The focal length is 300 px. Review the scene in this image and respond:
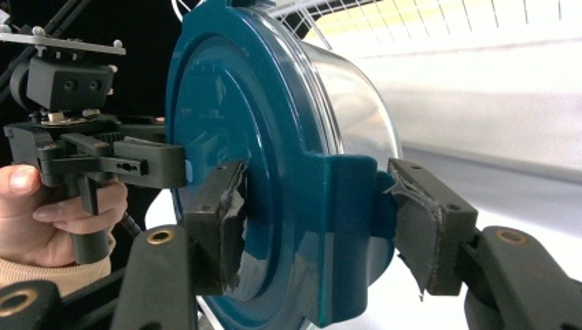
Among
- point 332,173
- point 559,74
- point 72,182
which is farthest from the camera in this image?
point 559,74

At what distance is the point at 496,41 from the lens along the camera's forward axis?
30.7cm

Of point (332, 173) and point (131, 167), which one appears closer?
point (332, 173)

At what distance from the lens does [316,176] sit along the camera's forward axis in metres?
0.074

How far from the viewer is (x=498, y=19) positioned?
1.063 ft

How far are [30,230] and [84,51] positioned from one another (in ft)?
0.444

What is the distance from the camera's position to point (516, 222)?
230 mm

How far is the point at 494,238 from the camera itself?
0.204 ft

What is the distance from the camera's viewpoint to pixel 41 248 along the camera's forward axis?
230 millimetres

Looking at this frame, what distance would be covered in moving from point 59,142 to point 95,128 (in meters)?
0.031

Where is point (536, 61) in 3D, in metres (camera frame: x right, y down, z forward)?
(0.224, -0.094, 0.270)

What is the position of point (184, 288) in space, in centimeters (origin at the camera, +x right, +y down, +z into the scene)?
(-1.8, 2.1, 5.1)

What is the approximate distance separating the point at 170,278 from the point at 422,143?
0.971 ft

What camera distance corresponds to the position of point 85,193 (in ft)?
0.632

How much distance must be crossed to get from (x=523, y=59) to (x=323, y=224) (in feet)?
1.030

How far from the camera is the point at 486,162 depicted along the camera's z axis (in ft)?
0.873

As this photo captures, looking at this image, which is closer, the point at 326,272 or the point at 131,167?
the point at 326,272
